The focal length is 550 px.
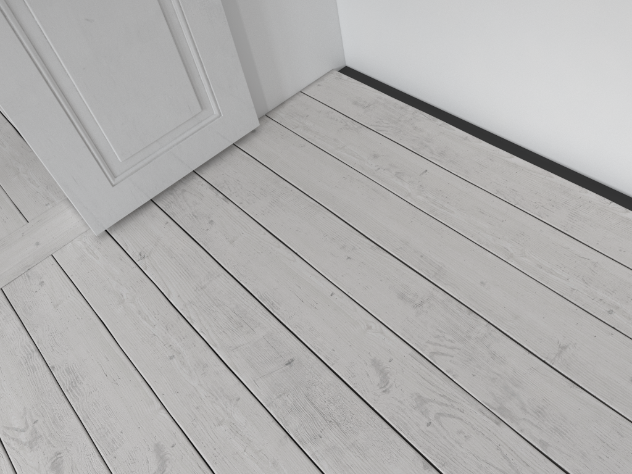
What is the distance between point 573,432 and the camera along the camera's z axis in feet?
3.69

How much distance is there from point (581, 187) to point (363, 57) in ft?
3.07

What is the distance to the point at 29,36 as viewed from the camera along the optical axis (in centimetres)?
132

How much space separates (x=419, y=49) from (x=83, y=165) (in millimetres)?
1111

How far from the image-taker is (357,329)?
4.48 feet

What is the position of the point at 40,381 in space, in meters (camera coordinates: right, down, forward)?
(-0.72, 0.38, 1.43)

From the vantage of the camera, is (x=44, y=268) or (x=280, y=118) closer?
(x=44, y=268)

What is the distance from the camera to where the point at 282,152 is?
1859 mm

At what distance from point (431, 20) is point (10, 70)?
1176mm

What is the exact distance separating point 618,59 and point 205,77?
113cm

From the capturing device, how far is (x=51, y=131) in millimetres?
1456

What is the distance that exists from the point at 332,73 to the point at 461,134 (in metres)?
0.62

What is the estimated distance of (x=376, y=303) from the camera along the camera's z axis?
1407 mm

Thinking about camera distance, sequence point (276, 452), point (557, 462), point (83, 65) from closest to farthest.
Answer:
point (557, 462)
point (276, 452)
point (83, 65)

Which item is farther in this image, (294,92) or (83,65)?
(294,92)

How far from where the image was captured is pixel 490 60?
1596 mm

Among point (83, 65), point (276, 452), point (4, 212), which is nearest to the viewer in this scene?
point (276, 452)

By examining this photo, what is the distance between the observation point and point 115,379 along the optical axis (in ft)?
4.58

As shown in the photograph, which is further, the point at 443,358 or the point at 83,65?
the point at 83,65

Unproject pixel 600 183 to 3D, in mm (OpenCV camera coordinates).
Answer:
(814, -147, 1564)

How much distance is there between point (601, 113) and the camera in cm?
143

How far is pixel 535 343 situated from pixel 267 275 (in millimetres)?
707

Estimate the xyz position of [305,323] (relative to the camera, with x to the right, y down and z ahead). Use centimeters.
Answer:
(-3, 23, 141)
